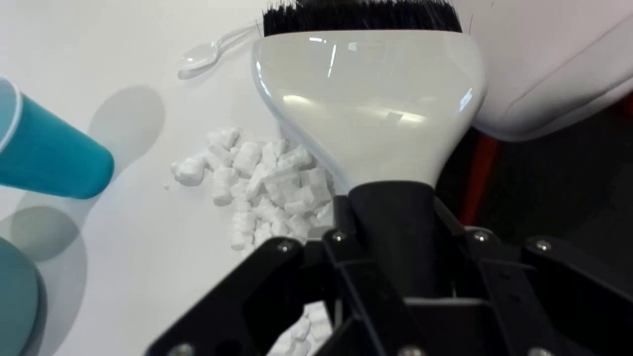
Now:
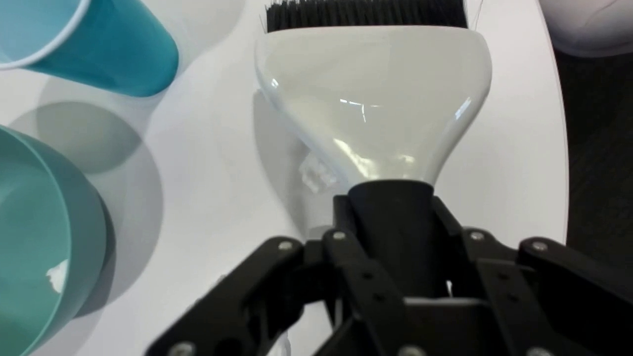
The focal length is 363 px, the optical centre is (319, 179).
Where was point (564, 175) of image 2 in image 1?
hidden
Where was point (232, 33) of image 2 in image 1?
[153, 148]
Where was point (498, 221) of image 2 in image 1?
hidden
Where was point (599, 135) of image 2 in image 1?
[592, 213]
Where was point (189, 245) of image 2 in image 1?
[101, 317]
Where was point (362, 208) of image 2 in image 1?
on the gripper
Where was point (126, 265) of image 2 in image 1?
[51, 337]
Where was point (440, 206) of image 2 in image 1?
on the gripper
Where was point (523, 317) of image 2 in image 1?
on the gripper
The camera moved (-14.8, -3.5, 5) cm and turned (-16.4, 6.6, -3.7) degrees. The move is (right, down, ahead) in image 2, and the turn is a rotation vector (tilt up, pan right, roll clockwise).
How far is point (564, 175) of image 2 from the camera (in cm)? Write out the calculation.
Same point in image 1: hidden, so can't triangulate
Depth by eye ≈ 26.6 cm
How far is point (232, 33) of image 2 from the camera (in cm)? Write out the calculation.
Same point in image 1: (153, 148)
Lens distortion: small
Corrected for the turn = (153, 148) rotated by (16.4, -6.6, 3.7) degrees = (90, 17)
Disparity in x = 90 − 232 = -142 px
Pixels from centre = 90 − 319 = -229 px
Depth = (focal length × move right − pixels from centre × move ahead) / disparity = (363 × (-14.8) − (-229) × 5) / (-142) = (-5372.4 − (-1145)) / (-142) = -4227.4 / (-142) = 29.8 cm
